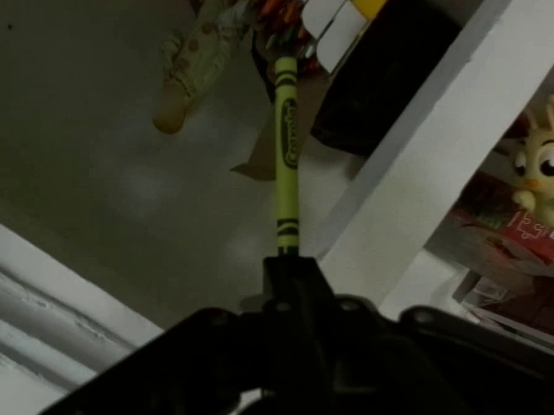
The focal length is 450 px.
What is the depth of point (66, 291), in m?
0.21
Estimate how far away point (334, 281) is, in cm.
23.7
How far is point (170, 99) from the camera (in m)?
0.41
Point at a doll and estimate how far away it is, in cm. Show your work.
Position in the image: (198, 54)
Edge pixels: (166, 40), (219, 75)
Size in pixels = sqrt((219 - 166)^2 + (75 - 40)^2) = 64 px
True size ≈ 5.5 cm
Depth = focal length * true size / size in pixels = 450 * 5.5 / 64 = 38.7 cm
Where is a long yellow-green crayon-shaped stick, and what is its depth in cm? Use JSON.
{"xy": [291, 190], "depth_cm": 17.1}
